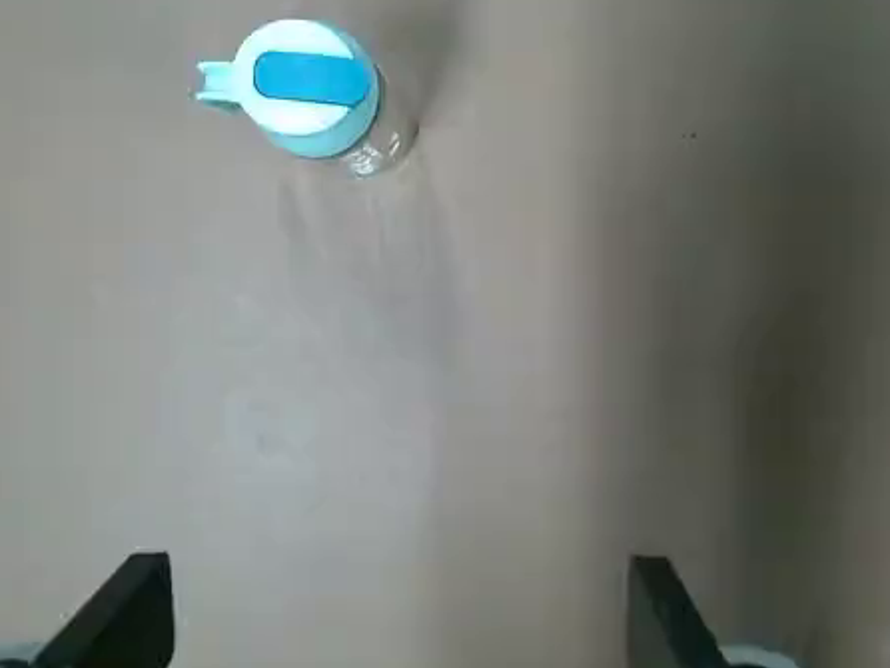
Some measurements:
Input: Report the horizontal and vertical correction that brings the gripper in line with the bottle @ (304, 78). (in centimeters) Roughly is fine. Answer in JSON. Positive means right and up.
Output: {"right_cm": -6, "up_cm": 13}
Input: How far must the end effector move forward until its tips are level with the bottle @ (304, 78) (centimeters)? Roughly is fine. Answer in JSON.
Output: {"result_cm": 22}
